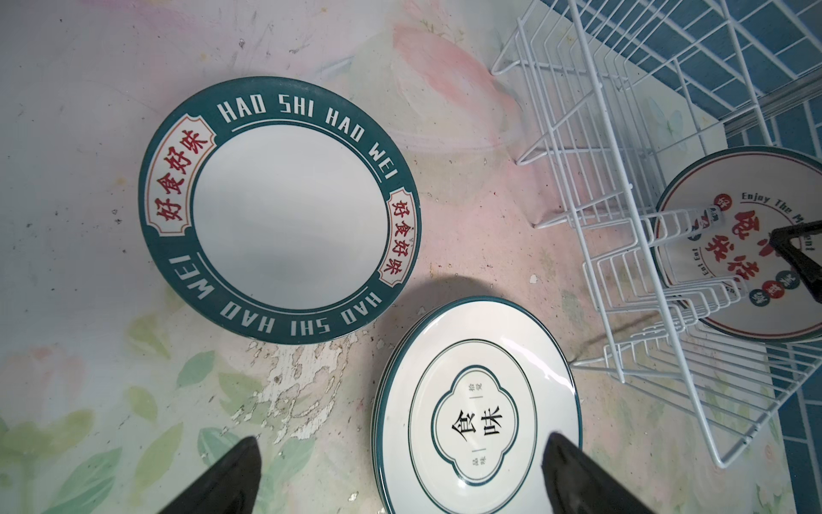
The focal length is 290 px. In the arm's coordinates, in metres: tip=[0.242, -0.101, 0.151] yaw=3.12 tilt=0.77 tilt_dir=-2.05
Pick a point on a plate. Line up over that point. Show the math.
Plate: pixel (281, 200)
Where the gripper would land: (322, 389)
Gap right in the image ≈ -0.041 m
Gap up in the image ≈ 0.130 m
Image right, in the arm's axes = (cos(yaw), sin(yaw)) = (cos(3.12), sin(3.12)) = (-1.000, 0.022)
Image up, in the arm's axes = (-sin(yaw), cos(yaw)) = (-0.022, -1.000)
Move = gap right × image right + gap up × image up = -0.041 × (-1.000, 0.022) + 0.130 × (-0.022, -1.000) = (0.038, -0.131) m
Target = tip + move = (0.242, -0.101) + (0.038, -0.131) = (0.280, -0.232) m
Length of the move = √(0.038² + (-0.131)²) = 0.136 m
Already lined up (within 0.02 m)? 0.136 ≥ 0.02, so no
